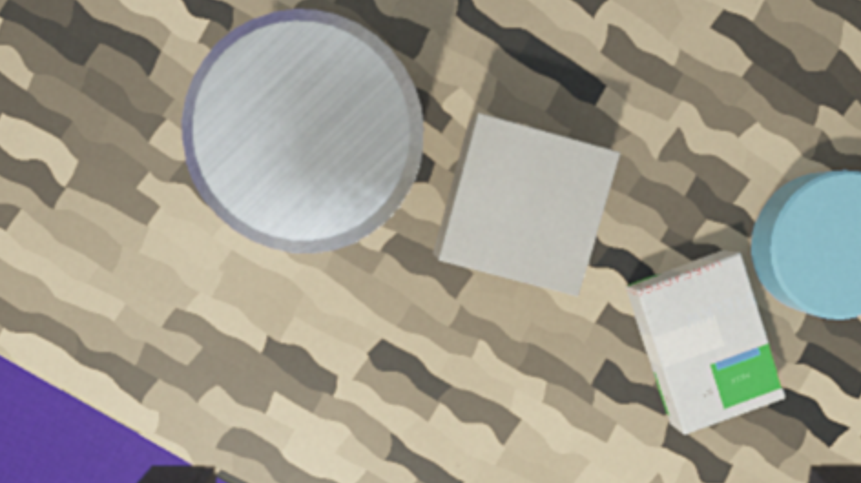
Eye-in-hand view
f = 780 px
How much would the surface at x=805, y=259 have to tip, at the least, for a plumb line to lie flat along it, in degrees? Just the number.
90
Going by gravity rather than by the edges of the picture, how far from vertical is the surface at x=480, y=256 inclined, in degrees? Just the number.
90
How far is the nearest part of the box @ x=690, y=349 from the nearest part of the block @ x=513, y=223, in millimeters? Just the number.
29
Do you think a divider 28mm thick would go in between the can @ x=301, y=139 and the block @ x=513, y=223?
no
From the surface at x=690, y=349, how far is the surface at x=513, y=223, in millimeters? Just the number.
97
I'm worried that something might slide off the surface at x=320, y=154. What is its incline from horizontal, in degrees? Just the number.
0
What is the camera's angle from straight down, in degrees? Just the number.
5
